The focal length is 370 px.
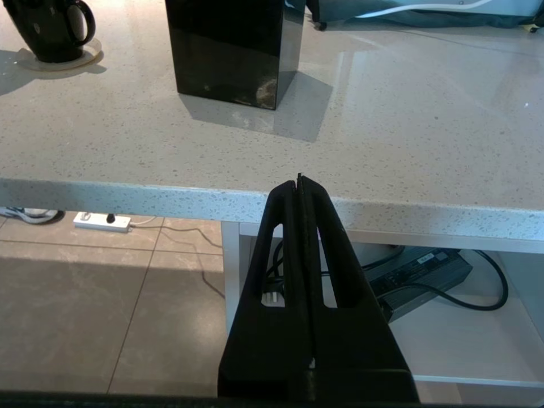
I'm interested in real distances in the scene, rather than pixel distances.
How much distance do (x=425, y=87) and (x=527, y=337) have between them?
51.9 centimetres

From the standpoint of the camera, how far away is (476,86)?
48.7cm

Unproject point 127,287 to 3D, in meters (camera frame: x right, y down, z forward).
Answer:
(-0.430, 0.249, 1.085)

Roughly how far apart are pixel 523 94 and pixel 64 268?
3.995 ft

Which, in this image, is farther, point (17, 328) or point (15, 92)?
point (17, 328)

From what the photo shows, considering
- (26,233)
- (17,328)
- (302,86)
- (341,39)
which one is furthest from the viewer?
(26,233)

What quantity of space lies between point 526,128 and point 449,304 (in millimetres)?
399

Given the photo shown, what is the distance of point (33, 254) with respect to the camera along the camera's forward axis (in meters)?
1.162

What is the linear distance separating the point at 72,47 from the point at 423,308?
70.8cm

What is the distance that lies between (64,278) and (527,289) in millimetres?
1189

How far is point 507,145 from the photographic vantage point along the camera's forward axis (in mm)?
390

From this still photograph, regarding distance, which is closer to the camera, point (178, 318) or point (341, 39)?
point (341, 39)

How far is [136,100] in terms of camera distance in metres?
0.417

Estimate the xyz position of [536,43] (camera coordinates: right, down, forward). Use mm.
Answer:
(449, -272, 622)

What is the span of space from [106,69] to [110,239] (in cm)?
86.5

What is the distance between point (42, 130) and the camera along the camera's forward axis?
366mm

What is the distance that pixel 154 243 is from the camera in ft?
3.959

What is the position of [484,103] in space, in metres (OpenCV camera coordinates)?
(0.264, -0.125, 0.454)

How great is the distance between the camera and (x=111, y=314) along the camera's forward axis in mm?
1026

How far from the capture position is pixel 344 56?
1.743 feet

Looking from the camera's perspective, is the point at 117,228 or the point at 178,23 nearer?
the point at 178,23

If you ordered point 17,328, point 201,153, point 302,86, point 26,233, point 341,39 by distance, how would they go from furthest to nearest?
point 26,233 → point 17,328 → point 341,39 → point 302,86 → point 201,153

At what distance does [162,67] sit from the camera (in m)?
0.480
